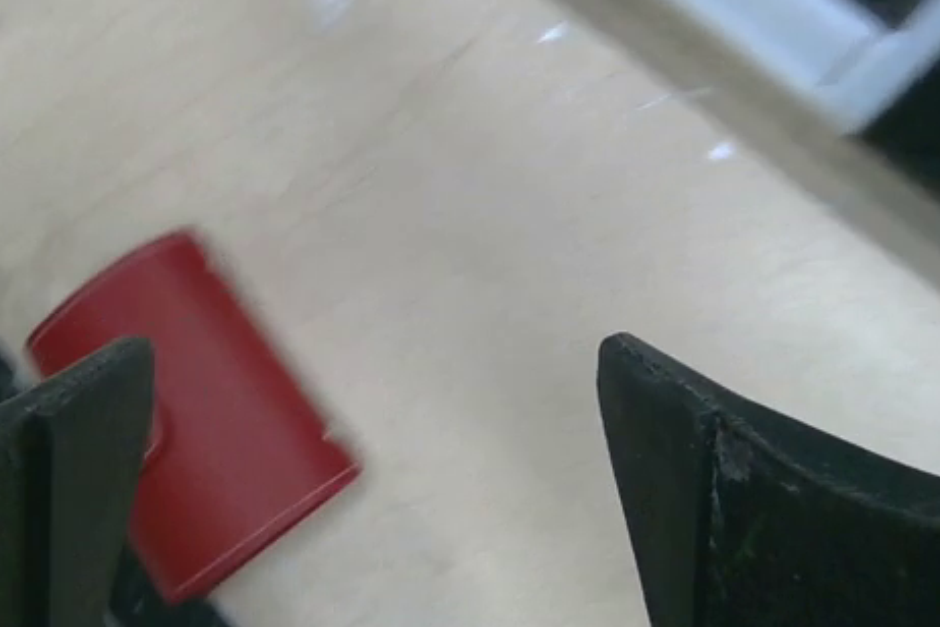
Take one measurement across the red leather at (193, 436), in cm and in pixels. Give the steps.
Physical size ≈ 10.7 cm
Opposite edges: (85, 284), (270, 544)
Size in pixels = √((270 - 85)² + (544 - 284)²) = 319 px
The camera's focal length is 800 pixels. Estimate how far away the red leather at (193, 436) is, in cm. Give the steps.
Distance from the camera = focal length × physical size / size in pixels = 800 × 10.7 / 319 = 26.8 cm
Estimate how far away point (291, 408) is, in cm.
26.5
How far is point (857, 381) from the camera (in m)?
0.250
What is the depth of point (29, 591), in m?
0.096
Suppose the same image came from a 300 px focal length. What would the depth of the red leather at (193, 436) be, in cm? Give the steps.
Distance from the camera = focal length × physical size / size in pixels = 300 × 10.7 / 319 = 10.1 cm
